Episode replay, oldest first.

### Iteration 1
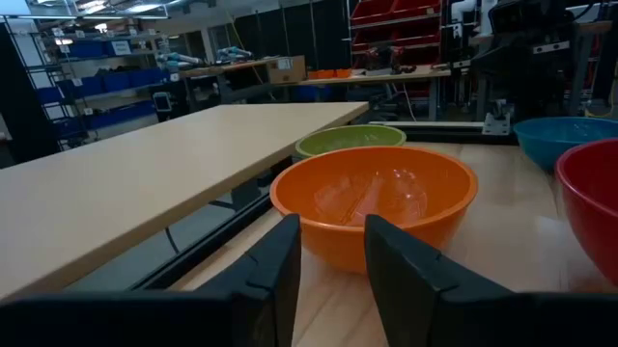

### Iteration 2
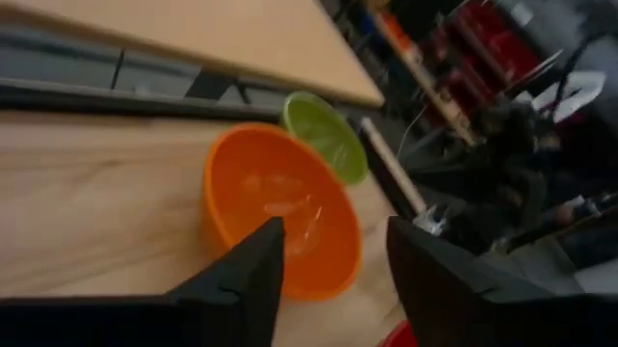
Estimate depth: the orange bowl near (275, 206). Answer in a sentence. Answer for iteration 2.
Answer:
It's 43.8 centimetres away.
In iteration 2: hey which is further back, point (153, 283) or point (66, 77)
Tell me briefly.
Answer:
Point (66, 77).
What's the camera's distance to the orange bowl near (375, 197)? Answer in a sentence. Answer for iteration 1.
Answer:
It's 42.4 centimetres away.
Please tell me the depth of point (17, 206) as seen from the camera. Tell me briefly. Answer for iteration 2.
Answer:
About 26.2 centimetres.
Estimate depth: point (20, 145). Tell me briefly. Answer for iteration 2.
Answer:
Around 28.8 centimetres.
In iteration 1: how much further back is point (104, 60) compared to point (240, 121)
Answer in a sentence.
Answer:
My estimate is 329.0 centimetres.
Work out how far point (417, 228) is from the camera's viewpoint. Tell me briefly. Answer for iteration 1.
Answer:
Depth: 25.2 centimetres.
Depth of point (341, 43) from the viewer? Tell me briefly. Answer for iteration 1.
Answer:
Roughly 439.6 centimetres.
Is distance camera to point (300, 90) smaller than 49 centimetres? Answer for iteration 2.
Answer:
No
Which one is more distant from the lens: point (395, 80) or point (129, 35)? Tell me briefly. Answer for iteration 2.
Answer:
Farther: point (395, 80)
